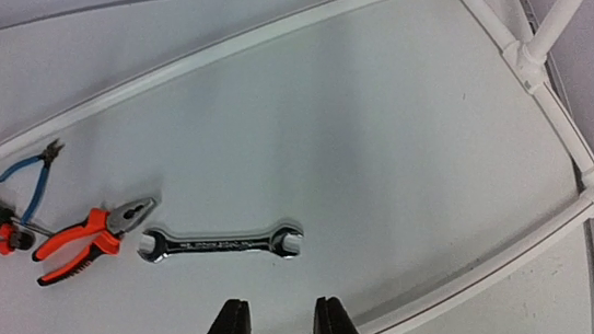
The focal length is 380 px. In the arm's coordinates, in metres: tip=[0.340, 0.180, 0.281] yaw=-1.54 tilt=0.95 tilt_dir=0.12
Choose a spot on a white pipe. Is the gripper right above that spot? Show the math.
White pipe: pixel (545, 39)
Spot straight below the gripper: (322, 306)
Gap right in the picture ~ 0.277 m
Gap up in the picture ~ 0.245 m
Picture right, in the arm's axes = (cos(yaw), sin(yaw)) = (cos(-1.54), sin(-1.54)) = (0.031, -1.000)
Picture up, in the arm's axes = (-sin(yaw), cos(yaw)) = (1.000, 0.031)
Move = gap right * picture right + gap up * picture up = 0.277 * (0.031, -1.000) + 0.245 * (1.000, 0.031) = (0.254, -0.269) m
Target = tip + move = (0.340, 0.180) + (0.254, -0.269) = (0.594, -0.089) m
Distance to move = sqrt(0.254**2 + (-0.269)**2) = 0.370 m
Lined up (within 0.02 m)? 0.370 >= 0.02, so no
